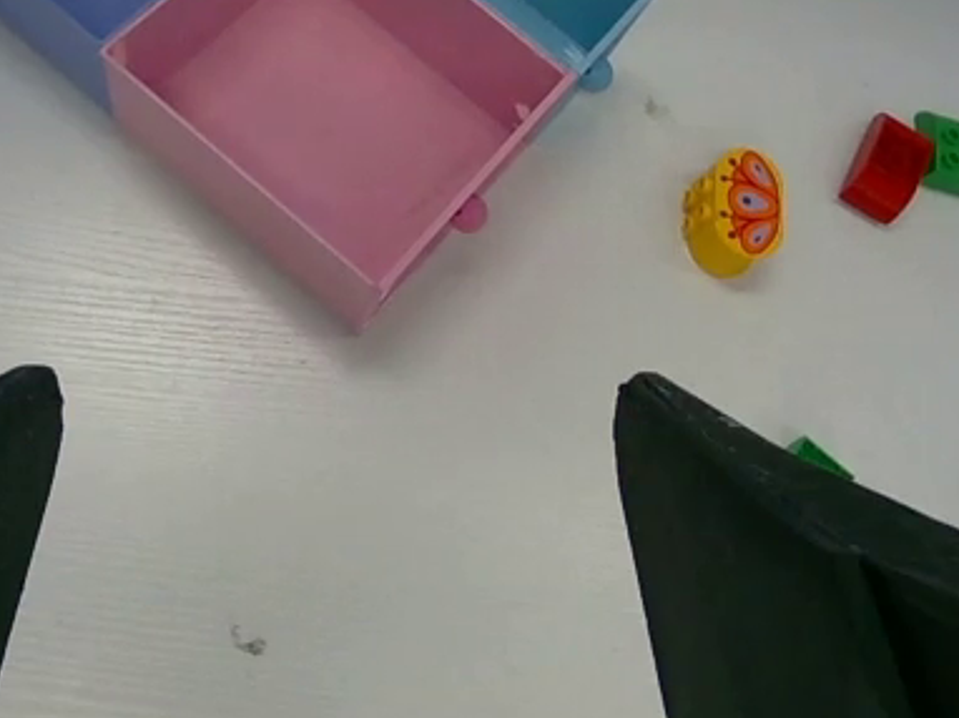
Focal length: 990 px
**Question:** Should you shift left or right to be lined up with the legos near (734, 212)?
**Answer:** right

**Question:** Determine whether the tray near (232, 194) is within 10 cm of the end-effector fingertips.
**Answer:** No

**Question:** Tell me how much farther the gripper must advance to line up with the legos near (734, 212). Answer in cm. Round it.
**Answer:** 26

